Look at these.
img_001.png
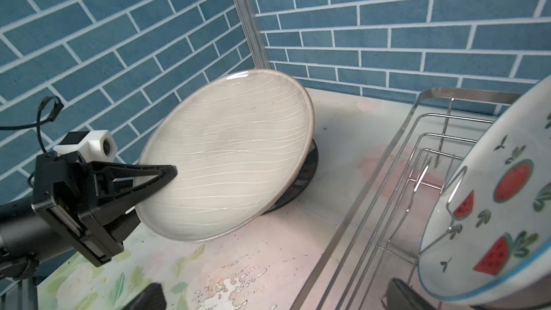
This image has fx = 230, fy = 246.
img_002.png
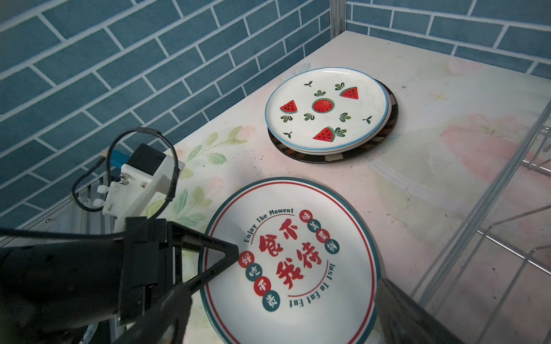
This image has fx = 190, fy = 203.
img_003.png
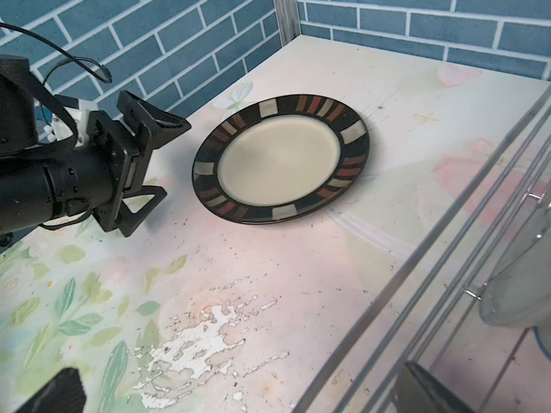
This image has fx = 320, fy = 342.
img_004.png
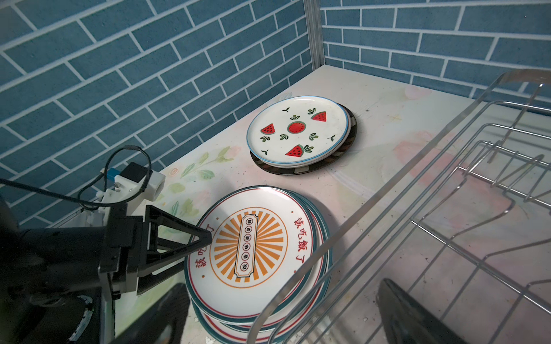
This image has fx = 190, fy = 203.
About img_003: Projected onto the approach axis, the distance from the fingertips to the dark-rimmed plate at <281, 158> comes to 34.5 cm.
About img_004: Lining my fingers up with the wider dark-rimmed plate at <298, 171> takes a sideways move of 3.6 cm right.
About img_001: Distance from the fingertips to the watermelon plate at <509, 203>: 21.1 cm.
